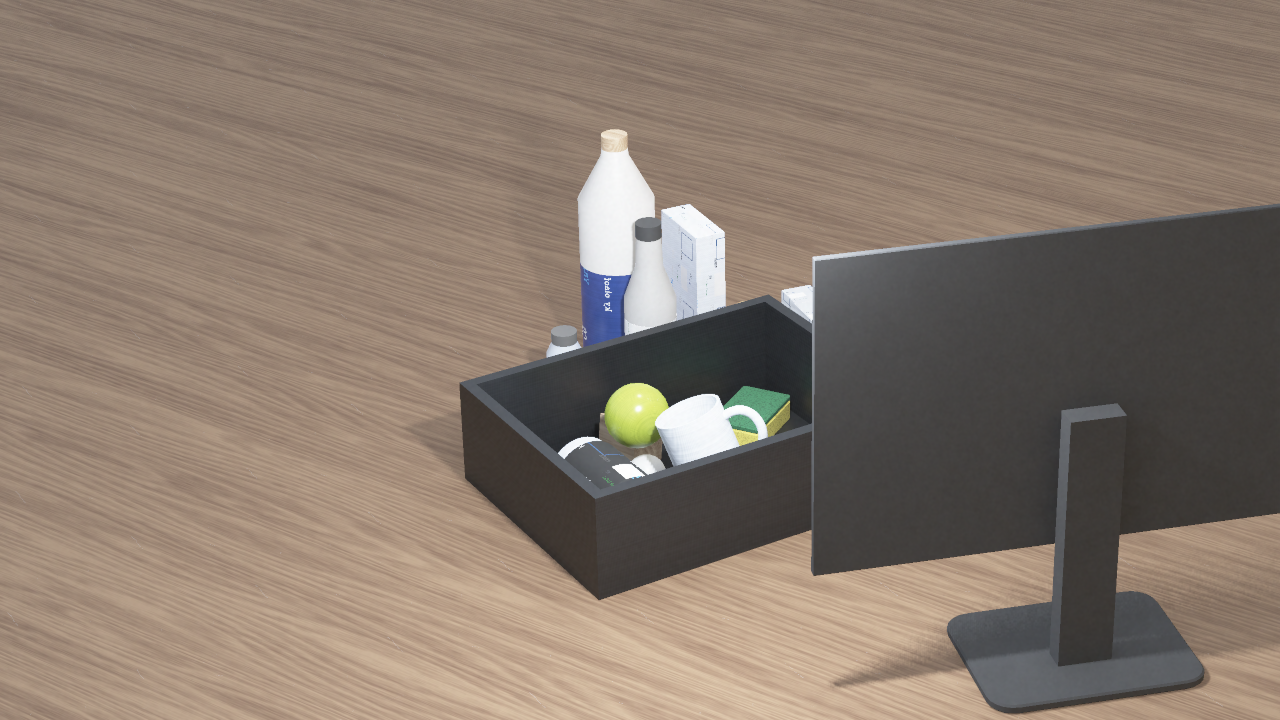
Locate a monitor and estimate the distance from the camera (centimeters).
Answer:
(1049, 426), 260.5 centimeters

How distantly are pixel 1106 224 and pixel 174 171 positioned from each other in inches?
67.85

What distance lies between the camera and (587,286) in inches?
125.90

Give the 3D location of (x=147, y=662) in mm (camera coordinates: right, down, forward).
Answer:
(-490, 301, 2764)

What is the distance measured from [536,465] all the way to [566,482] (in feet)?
0.217

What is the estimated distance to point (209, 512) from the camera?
9.925 ft

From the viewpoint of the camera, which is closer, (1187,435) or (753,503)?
(1187,435)

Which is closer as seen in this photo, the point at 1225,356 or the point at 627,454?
the point at 1225,356

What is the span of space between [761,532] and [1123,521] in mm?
423

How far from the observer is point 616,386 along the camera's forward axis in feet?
10.234

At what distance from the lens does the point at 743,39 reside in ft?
14.015

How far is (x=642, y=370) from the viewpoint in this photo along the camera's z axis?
10.267 feet

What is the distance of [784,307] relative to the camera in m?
3.168

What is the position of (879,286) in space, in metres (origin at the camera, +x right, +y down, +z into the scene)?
(0.216, -0.066, 2.499)

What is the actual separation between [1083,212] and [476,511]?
3.508ft

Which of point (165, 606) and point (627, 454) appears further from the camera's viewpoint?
point (627, 454)

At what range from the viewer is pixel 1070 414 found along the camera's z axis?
8.498ft

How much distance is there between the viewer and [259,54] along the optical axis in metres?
4.266
